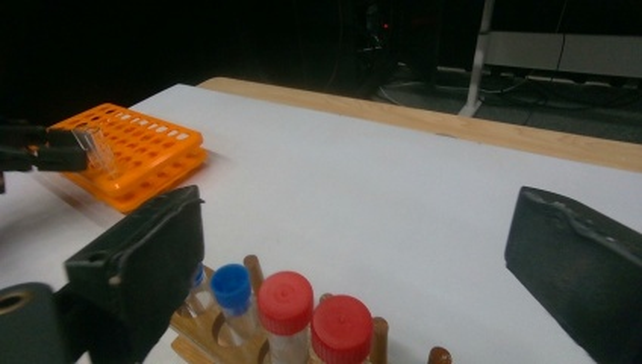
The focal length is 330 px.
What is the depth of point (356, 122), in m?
0.480
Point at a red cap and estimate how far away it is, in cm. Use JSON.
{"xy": [286, 296], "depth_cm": 11.8}
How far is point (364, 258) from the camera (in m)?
0.289
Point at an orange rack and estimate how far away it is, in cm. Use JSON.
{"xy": [156, 153], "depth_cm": 38.2}
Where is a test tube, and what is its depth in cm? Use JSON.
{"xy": [230, 278], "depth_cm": 13.8}
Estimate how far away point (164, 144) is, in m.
0.396
